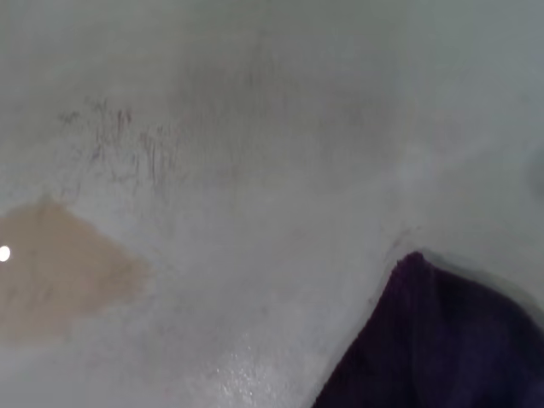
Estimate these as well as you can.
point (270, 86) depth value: 9.9 inches.
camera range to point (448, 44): 9.3 inches.
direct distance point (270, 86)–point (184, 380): 5.6 inches.
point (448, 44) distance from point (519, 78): 1.4 inches.
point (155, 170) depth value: 10.0 inches.
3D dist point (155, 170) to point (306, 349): 4.4 inches.
